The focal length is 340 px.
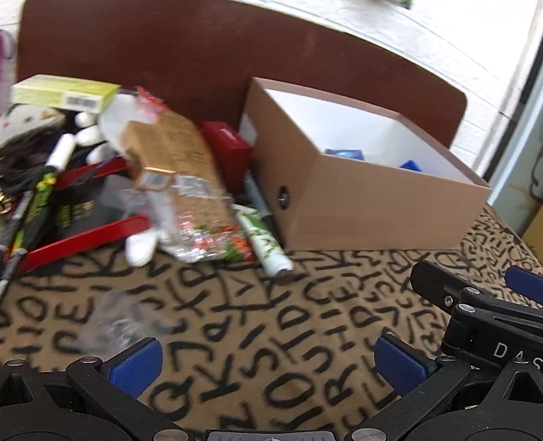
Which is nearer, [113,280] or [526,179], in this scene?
[113,280]

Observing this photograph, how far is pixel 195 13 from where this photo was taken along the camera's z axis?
415 millimetres

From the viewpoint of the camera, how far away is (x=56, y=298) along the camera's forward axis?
0.223 m

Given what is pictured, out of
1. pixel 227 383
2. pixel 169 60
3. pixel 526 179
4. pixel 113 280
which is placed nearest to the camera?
pixel 227 383

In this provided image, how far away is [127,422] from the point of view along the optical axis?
0.059 m

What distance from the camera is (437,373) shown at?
3.19 inches

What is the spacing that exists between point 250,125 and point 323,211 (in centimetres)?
20.7

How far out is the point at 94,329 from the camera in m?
0.211

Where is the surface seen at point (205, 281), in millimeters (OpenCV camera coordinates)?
(-56, 51, 279)

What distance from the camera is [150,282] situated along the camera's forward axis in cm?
26.4

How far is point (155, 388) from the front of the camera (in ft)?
0.621

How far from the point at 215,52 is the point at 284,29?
112mm

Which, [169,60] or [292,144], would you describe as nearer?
[292,144]

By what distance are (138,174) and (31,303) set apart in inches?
5.74

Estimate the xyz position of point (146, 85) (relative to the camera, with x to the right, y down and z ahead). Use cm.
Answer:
(-18.4, -20.7, 45.5)

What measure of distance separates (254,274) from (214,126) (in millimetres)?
210

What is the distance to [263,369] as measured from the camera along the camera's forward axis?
0.226 meters

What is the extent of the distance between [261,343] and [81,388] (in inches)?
7.37

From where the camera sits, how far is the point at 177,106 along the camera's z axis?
0.490m

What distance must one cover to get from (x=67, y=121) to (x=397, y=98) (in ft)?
1.822

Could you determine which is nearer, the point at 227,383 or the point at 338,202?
the point at 227,383

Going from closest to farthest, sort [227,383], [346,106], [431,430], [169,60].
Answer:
[431,430], [227,383], [169,60], [346,106]

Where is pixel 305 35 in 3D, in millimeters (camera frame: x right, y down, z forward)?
(53, -299, 481)
